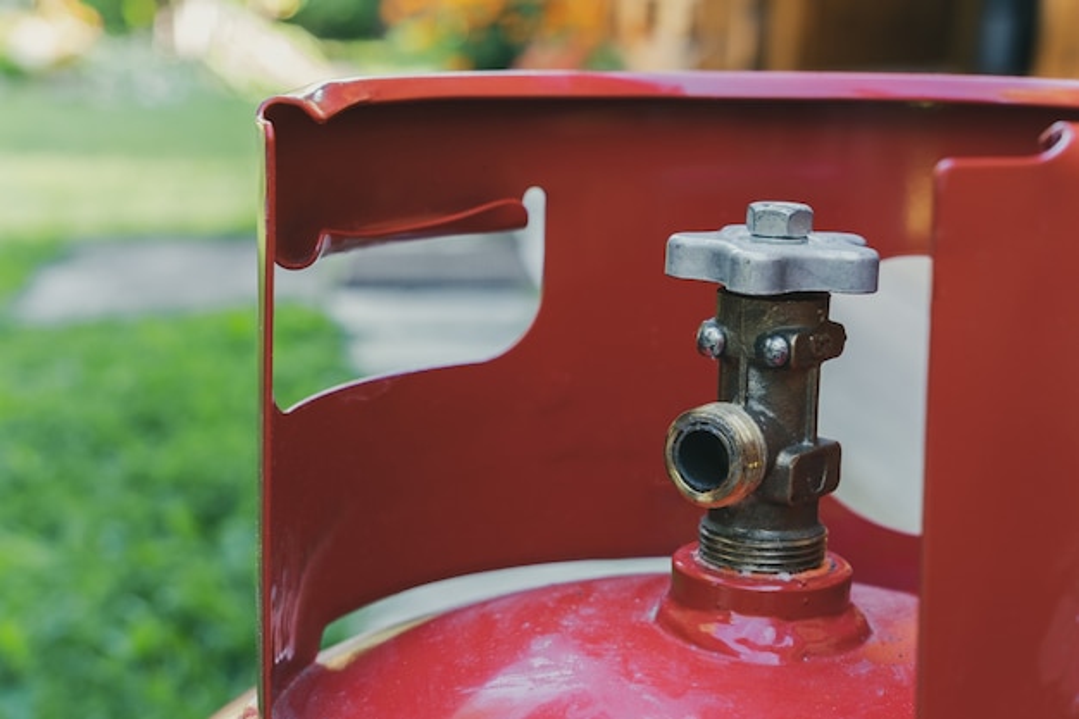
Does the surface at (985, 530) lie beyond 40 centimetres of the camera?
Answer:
yes
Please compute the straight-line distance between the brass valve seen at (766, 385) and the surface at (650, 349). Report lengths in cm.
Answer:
15.4
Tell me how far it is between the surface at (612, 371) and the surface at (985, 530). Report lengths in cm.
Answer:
28.2
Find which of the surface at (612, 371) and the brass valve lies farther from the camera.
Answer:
surface at (612, 371)
